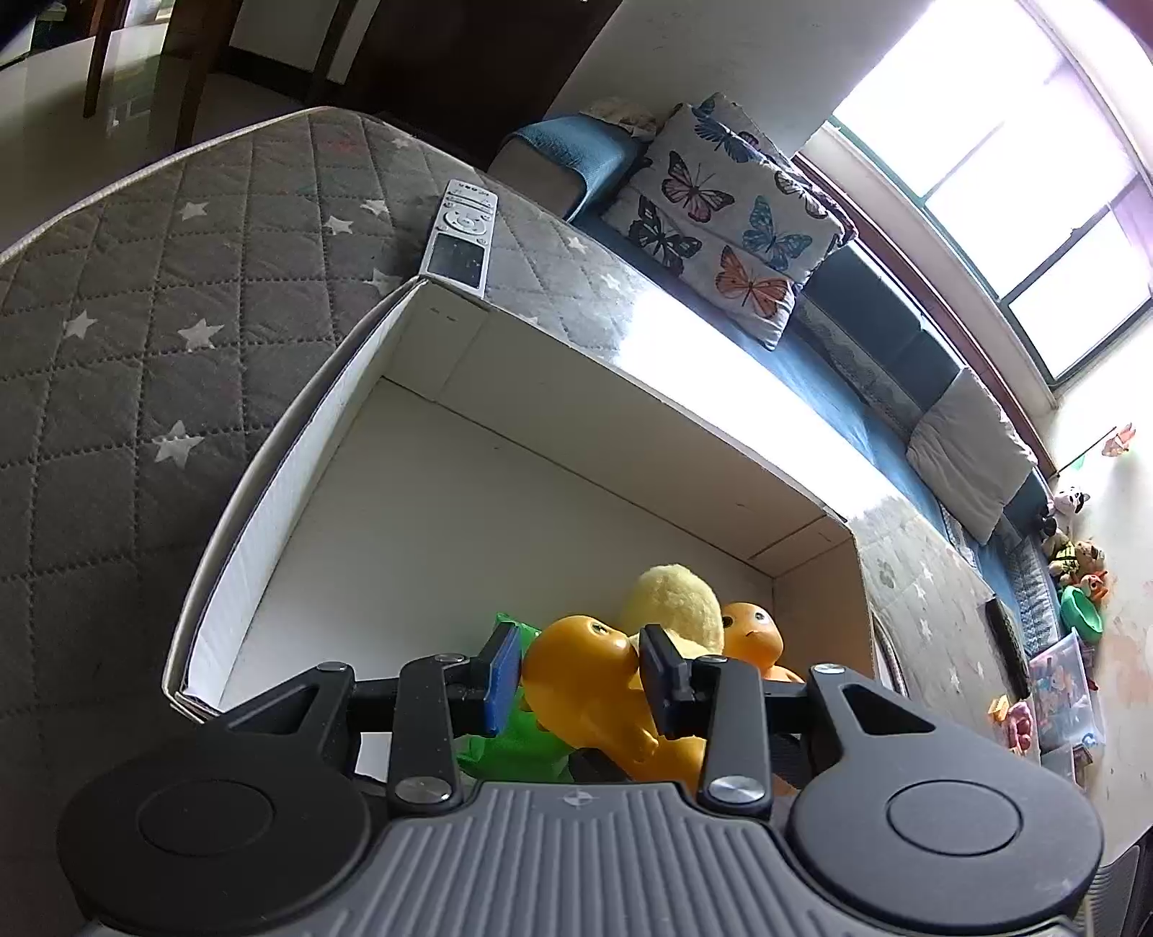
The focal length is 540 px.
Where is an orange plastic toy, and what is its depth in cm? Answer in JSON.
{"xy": [577, 664], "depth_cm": 14.3}
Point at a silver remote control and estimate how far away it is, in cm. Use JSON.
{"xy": [462, 238], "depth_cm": 33.6}
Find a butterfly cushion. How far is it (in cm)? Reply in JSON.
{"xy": [728, 224], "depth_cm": 130.0}
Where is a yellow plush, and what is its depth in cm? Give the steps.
Position in the image: (674, 595)
Edge pixels: (630, 592), (722, 617)
Size in pixels = sqrt((722 - 630)^2 + (617 - 592)^2) = 95 px
Physical size ≈ 4.1 cm
Depth = focal length * physical size / size in pixels = 540 * 4.1 / 95 = 23.3 cm
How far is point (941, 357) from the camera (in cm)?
157.9
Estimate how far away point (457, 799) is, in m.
0.06
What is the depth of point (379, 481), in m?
0.22
